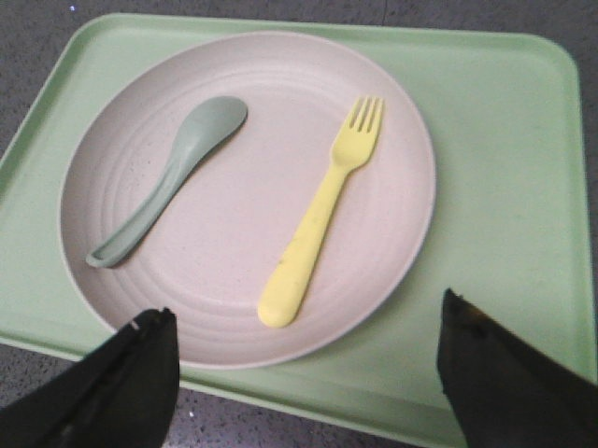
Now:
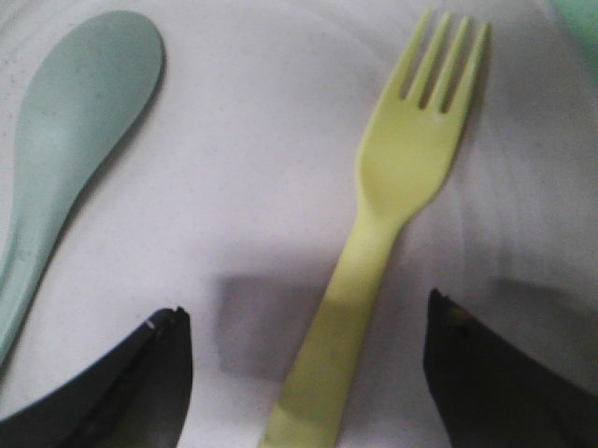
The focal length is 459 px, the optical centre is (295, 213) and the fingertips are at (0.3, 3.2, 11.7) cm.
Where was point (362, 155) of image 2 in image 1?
[333, 145]
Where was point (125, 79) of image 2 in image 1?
[230, 117]
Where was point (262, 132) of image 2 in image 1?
[288, 141]
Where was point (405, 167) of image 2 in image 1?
[351, 149]
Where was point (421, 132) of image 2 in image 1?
[359, 139]
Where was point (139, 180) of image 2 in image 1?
[228, 158]
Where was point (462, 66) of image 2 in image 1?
[374, 115]
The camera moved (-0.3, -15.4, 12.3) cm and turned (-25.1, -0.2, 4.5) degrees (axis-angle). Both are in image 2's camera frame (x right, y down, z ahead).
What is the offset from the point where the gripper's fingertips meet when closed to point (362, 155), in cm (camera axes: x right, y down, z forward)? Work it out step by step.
Match in image 1: (333, 145)
Lens distortion: small
Without the rotation = (333, 145) rotated by (25.1, 0.2, -4.5) degrees = (326, -95)
Disparity in y = -95 − 155 = -250 px
Pixels from centre = -95 − 213 = -308 px
Depth = (focal length × move down − pixels from centre × move ahead) / disparity = (459 × (-15.4) − (-308) × 12.3) / (-250) = (-7068.6 − (-3788.4)) / (-250) = -3280.2 / (-250) = 13.1 cm
Right of the camera = (x − centre x) × depth / focal length = (362 − 295) × 13.1 / 459 = 1.9 cm
Down from the camera = (y − centre y) × depth / focal length = (155 − 213) × 13.1 / 459 = -1.7 cm
Offset = (right, down, depth) − fingertips = (1.9, -1.7, 13.1) − (0.3, 3.2, 11.7) = (1.6, -4.9, 1.4) cm
Between the fingers? no
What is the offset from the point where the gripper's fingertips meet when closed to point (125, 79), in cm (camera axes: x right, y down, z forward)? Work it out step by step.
Match in image 1: (230, 117)
Lens distortion: small
Without the rotation = (230, 117) rotated by (25.1, 0.2, -4.5) degrees = (199, -124)
Disparity in y = -124 − 79 = -203 px
Pixels from centre = -124 − 213 = -337 px
Depth = (focal length × move down − pixels from centre × move ahead) / disparity = (459 × (-15.4) − (-337) × 12.3) / (-203) = (-7068.6 − (-4145.1)) / (-203) = -2923.5 / (-203) = 14.4 cm
Right of the camera = (x − centre x) × depth / focal length = (125 − 295) × 14.4 / 459 = -5.3 cm
Down from the camera = (y − centre y) × depth / focal length = (79 − 213) × 14.4 / 459 = -4.2 cm
Offset = (right, down, depth) − fingertips = (-5.3, -4.2, 14.4) − (0.3, 3.2, 11.7) = (-5.6, -7.4, 2.7) cm
Between the fingers? no
